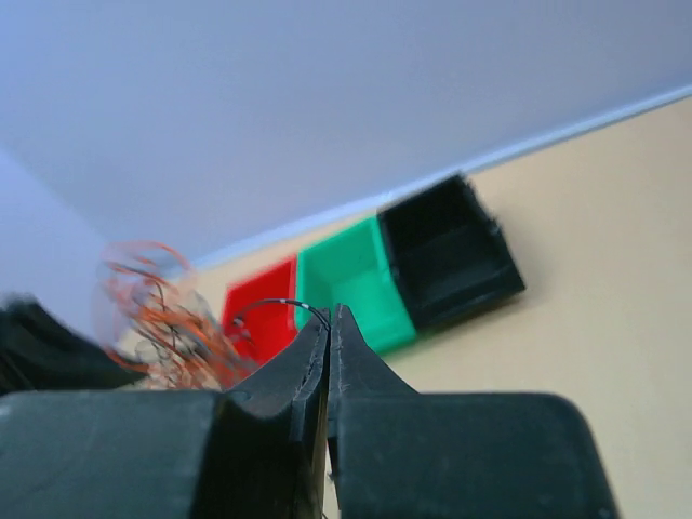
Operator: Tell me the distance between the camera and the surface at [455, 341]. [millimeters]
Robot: 445 millimeters.
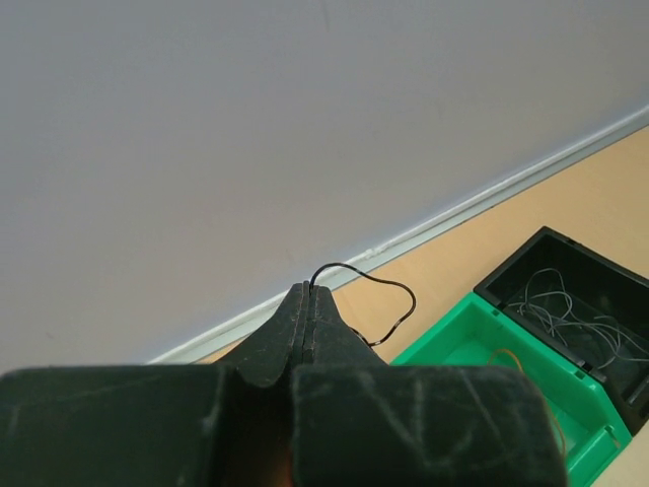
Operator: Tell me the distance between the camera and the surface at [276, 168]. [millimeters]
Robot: 432 millimeters.
